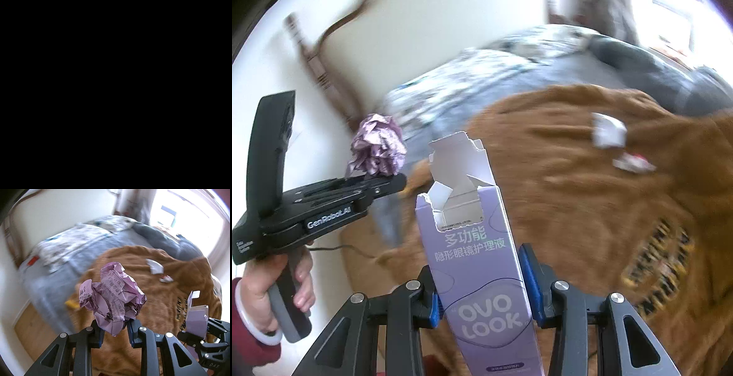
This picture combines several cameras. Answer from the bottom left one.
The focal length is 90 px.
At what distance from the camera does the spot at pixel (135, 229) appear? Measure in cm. 92.3 cm
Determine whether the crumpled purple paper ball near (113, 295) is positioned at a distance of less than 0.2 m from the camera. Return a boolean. true
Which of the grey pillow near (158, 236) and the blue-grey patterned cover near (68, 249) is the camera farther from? the grey pillow
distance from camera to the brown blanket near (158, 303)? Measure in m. 0.380 m
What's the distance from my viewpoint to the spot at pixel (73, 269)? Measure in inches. 16.2 in
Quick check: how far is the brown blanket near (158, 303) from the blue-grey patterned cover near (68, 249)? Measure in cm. 56.2 cm
